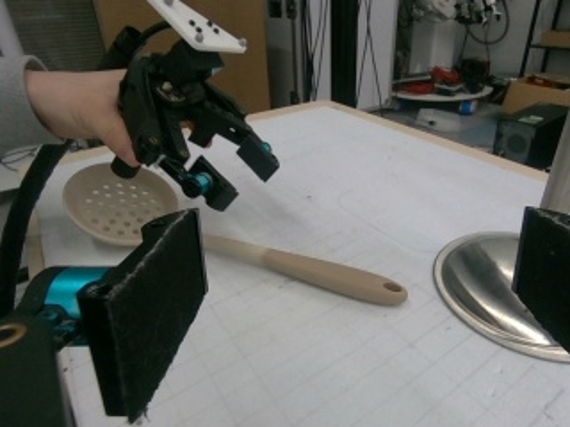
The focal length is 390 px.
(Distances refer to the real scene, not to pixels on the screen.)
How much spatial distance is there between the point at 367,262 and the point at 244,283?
0.348ft

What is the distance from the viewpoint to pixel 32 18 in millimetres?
2251

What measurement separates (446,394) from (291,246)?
0.184 metres

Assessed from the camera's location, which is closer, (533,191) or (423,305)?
(423,305)

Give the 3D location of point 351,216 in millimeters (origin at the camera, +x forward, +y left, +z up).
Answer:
(401, -70, -3)

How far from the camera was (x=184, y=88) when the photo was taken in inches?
12.12

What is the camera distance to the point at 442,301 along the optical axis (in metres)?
0.285

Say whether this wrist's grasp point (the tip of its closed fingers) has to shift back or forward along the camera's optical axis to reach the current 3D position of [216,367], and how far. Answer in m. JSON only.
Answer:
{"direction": "forward", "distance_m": 0.142}

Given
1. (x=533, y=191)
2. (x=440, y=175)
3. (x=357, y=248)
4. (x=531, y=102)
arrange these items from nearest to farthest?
(x=357, y=248)
(x=533, y=191)
(x=440, y=175)
(x=531, y=102)

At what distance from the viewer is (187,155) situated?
30.1 centimetres

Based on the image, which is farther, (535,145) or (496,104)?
(496,104)

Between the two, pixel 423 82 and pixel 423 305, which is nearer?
pixel 423 305

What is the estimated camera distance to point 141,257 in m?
0.073

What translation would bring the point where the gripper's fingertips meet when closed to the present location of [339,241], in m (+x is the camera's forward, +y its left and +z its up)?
(0.253, -0.033, -0.020)

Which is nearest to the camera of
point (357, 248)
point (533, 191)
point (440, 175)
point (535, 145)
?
point (357, 248)

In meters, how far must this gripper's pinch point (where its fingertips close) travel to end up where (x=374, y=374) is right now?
0.162

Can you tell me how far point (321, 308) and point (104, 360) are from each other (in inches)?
9.34

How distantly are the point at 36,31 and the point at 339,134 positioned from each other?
2.398m

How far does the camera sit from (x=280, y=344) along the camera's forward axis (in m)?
0.264

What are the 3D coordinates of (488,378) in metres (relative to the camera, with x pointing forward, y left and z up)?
(0.227, -0.125, -0.101)

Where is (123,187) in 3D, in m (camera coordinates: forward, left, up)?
(0.411, 0.164, 0.027)

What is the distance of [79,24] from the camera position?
2.358 metres

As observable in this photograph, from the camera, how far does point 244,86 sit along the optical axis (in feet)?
6.624

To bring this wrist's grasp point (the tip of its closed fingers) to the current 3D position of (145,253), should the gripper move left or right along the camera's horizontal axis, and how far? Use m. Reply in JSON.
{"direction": "left", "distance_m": 0.044}

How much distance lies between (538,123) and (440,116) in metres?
1.370

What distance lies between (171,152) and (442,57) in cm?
316.4

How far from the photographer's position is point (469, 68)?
295.8 centimetres
